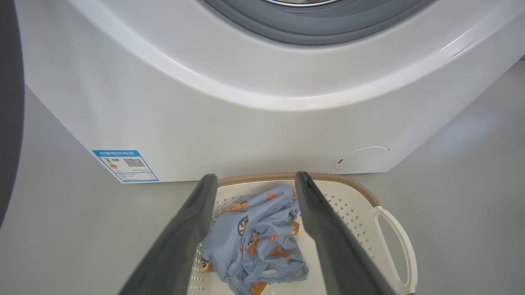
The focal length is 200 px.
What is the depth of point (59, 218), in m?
0.307
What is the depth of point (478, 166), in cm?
51.5
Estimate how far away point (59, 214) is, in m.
0.309
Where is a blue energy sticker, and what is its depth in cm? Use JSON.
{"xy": [124, 162], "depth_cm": 28.9}
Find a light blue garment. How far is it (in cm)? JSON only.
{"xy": [248, 239], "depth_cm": 27.1}
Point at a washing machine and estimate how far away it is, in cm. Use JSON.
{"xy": [195, 87], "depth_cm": 20.4}
